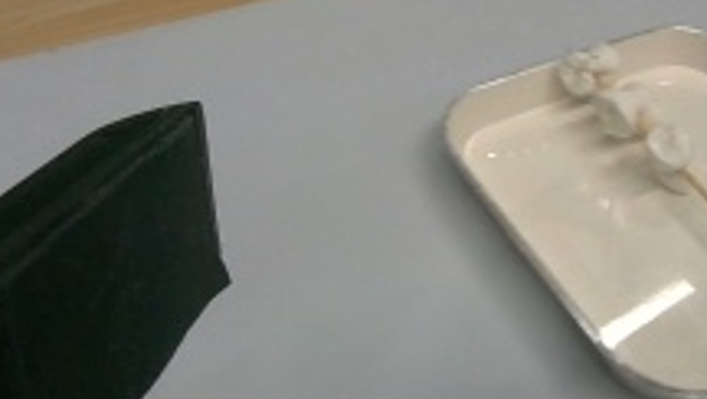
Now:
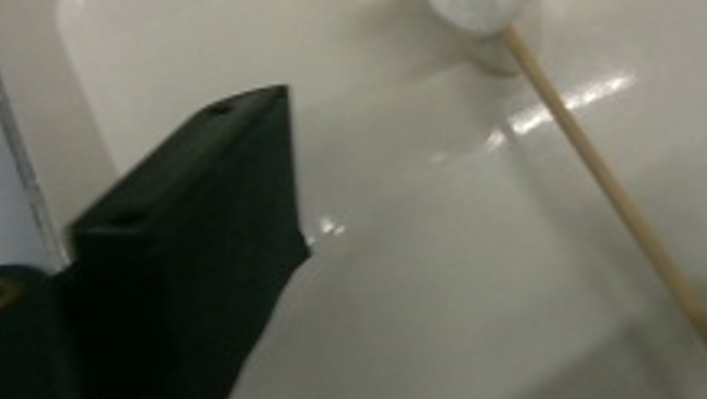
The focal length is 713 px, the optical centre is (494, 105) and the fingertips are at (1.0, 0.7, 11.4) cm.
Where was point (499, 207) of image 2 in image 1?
[688, 251]
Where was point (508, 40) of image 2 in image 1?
[685, 175]
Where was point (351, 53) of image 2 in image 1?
[604, 184]
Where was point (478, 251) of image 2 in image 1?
[681, 267]
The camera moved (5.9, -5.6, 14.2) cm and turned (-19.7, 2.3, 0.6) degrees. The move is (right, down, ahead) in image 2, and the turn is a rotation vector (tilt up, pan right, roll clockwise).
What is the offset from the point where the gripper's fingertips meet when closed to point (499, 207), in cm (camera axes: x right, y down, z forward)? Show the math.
Same point in image 1: (688, 251)
Lens distortion: small
Corrected for the turn = (688, 251) rotated by (19.7, -2.3, -0.6) degrees = (656, 1)
Shift in y = 1 - 207 = -206 px
Pixels from centre = 1 - 105 = -104 px
Depth = (focal length * move down - pixels from centre * move ahead) / shift = (713 * (-5.6) - (-104) * 14.2) / (-206) = (-3992.8 - (-1476.8)) / (-206) = -2516 / (-206) = 12.2 cm
Right of the camera = (x - centre x) * depth / focal length = (499 - 494) * 12.2 / 713 = 0.1 cm
Down from the camera = (y - centre y) * depth / focal length = (207 - 105) * 12.2 / 713 = 1.7 cm
From the fingertips = (right, down, depth) - fingertips = (0.1, 1.7, 12.2) - (1.0, 0.7, 11.4) = (-0.9, 1.0, 0.8) cm
Between the fingers? maybe
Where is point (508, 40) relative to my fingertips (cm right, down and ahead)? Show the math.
Same point in image 1: (685, 175)
Lens distortion: small
Corrected for the turn = (685, 175) rotated by (19.7, -2.3, -0.6) degrees = (658, -75)
Shift in x = 658 - 508 = 150 px
Pixels from centre = 658 - 494 = 164 px
Depth = (focal length * move right - pixels from centre * move ahead) / shift = (713 * 5.9 - 164 * 14.2) / 150 = (4206.7 - 2328.8) / 150 = 1877.9 / 150 = 12.5 cm
Right of the camera = (x - centre x) * depth / focal length = (508 - 494) * 12.5 / 713 = 0.2 cm
Down from the camera = (y - centre y) * depth / focal length = (40 - 105) * 12.5 / 713 = -1.1 cm
From the fingertips = (right, down, depth) - fingertips = (0.2, -1.1, 12.5) - (1.0, 0.7, 11.4) = (-0.8, -1.8, 1.1) cm
Between the fingers? no
